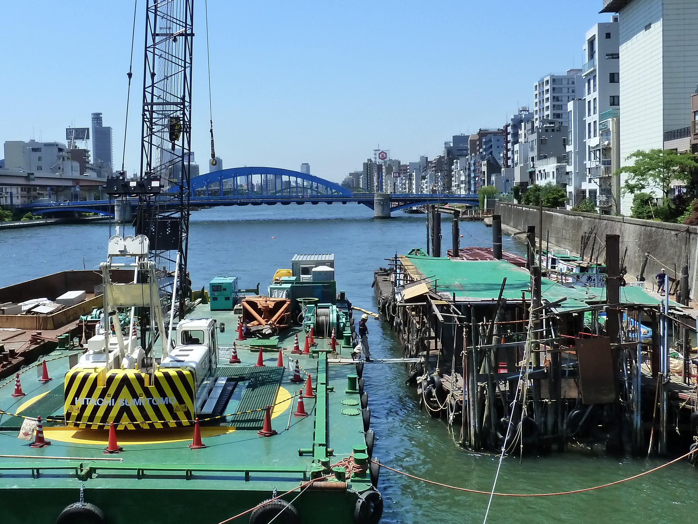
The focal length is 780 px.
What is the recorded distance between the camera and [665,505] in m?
16.6

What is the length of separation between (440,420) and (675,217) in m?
36.2

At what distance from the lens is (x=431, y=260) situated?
34.8m

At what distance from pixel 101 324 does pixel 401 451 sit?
8.27 meters

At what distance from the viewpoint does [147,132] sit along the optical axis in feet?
123

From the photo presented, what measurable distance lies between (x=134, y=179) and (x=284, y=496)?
25.4m

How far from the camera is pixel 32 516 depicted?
1252 centimetres

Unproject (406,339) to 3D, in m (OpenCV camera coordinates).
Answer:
(2.36, 3.20, 32.59)

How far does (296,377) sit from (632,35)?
215 ft

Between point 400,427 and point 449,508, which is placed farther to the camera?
point 400,427

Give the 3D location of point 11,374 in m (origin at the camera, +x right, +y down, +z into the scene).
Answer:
(-8.91, 2.96, 20.25)

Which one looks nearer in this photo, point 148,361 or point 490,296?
point 148,361

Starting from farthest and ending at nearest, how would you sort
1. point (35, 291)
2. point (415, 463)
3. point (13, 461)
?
point (35, 291)
point (415, 463)
point (13, 461)

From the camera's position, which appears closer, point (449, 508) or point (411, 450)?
point (449, 508)

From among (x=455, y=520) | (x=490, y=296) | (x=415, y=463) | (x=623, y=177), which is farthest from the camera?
(x=623, y=177)

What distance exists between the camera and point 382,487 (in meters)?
17.9

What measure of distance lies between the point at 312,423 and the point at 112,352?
421cm

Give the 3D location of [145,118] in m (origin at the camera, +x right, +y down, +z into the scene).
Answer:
(-10.02, -7.04, 37.55)

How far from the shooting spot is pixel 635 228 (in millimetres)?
51948

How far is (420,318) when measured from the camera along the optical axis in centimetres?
2855

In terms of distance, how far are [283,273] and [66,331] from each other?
14265mm

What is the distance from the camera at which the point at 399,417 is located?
23.5 metres

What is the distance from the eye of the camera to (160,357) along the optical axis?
612 inches
